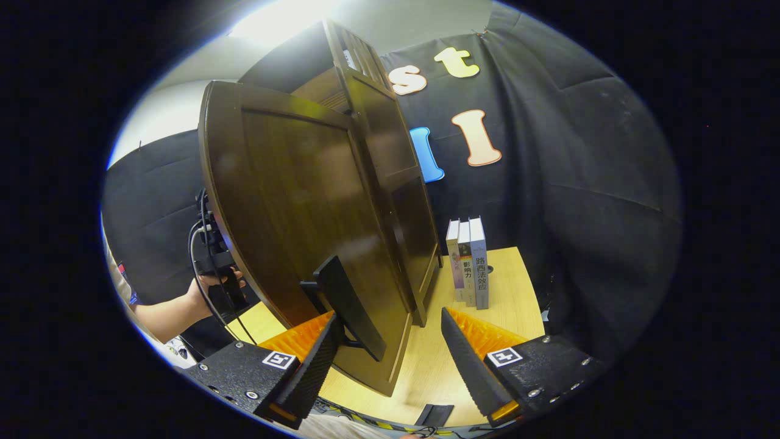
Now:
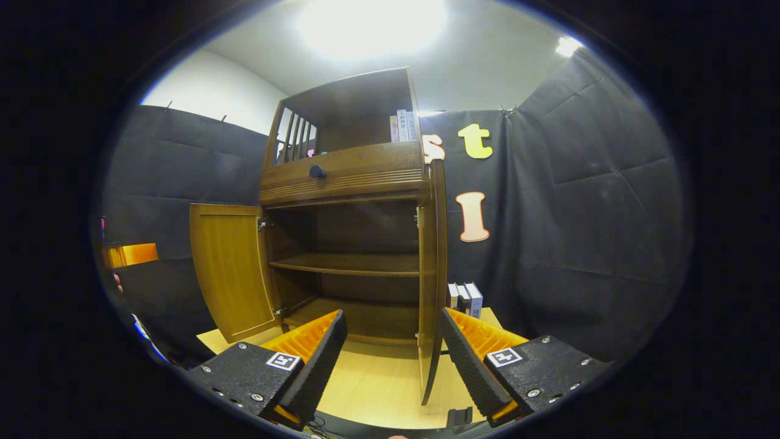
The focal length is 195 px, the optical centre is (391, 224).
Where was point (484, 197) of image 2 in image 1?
[484, 114]
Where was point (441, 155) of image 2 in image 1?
[422, 82]
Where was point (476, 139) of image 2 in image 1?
[456, 60]
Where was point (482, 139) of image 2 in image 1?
[463, 59]
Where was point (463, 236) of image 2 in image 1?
[471, 161]
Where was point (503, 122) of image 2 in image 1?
[480, 42]
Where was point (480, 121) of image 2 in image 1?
[455, 44]
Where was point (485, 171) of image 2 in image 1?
[478, 87]
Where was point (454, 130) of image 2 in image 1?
[429, 57]
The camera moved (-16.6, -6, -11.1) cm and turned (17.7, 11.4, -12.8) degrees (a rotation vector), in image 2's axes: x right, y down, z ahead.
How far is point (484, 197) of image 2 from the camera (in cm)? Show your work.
Same point in image 1: (484, 114)
Lens distortion: too large to triangulate
Depth by eye ≈ 100.3 cm
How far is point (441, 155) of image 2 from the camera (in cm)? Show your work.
Same point in image 1: (422, 82)
Lens distortion: too large to triangulate
Depth by eye ≈ 108.6 cm
